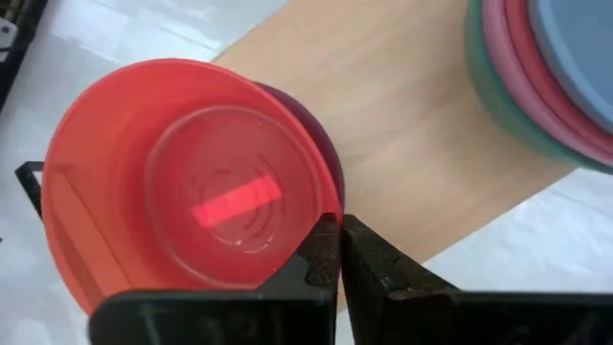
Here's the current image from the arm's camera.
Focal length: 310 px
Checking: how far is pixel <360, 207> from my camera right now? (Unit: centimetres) I'd estimate 20.9 centimetres.
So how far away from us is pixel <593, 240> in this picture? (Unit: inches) The camera is 12.7 inches from pixel <593, 240>.
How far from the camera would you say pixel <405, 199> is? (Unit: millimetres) Close to 205 millimetres.
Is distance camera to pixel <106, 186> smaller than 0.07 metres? No.
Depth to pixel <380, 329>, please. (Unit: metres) I'd estimate 0.061 metres.
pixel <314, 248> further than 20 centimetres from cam No.
